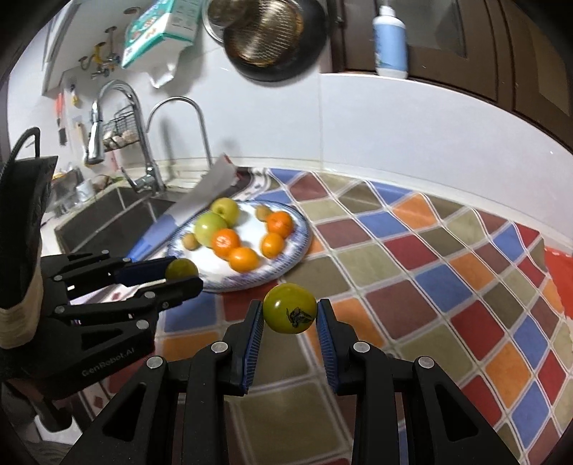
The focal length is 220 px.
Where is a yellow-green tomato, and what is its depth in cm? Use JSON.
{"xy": [289, 313], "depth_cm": 10.5}
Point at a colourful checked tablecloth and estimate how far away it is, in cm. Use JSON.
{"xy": [412, 257], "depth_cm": 27.5}
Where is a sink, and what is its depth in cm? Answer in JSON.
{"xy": [107, 222], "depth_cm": 48.8}
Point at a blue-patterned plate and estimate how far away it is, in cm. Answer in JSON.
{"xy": [302, 228], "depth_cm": 32.2}
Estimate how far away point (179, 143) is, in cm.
56.1
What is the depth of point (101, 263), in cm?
12.1
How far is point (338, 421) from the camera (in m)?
0.13
